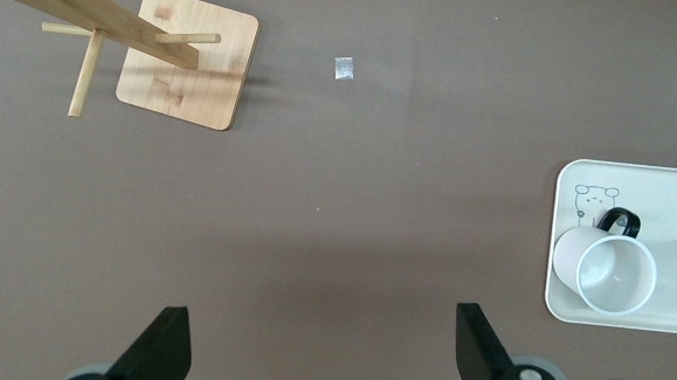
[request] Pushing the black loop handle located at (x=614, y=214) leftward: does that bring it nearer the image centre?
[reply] yes
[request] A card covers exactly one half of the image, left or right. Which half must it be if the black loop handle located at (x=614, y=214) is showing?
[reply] left
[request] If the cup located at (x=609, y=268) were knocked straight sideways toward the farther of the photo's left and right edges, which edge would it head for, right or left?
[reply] left
